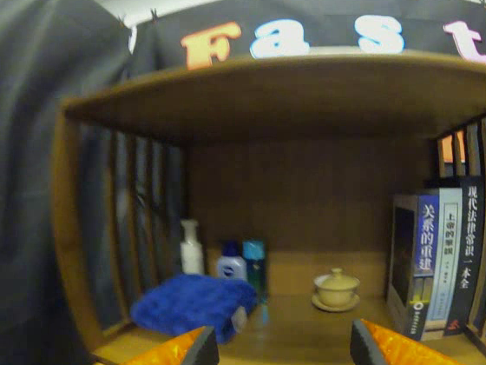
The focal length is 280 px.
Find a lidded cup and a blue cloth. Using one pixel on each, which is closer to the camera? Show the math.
Lidded cup: pixel (338, 289), depth ≈ 50.0 cm
Blue cloth: pixel (193, 305), depth ≈ 42.3 cm
Depths: 42.3 < 50.0
Answer: blue cloth
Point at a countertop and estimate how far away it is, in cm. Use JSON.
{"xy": [295, 363], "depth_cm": 33.9}
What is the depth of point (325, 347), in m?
0.381
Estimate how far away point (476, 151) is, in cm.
36.4
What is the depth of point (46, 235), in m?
0.712
